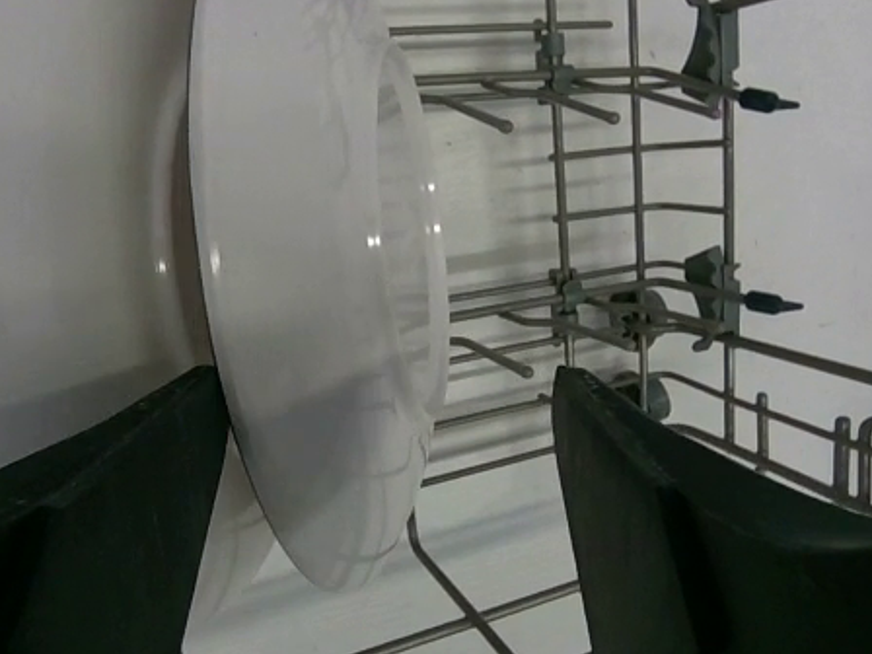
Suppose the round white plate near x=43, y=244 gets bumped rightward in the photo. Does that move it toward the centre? Yes
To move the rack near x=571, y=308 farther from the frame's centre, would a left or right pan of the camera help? Left
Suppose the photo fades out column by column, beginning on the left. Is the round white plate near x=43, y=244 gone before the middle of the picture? Yes
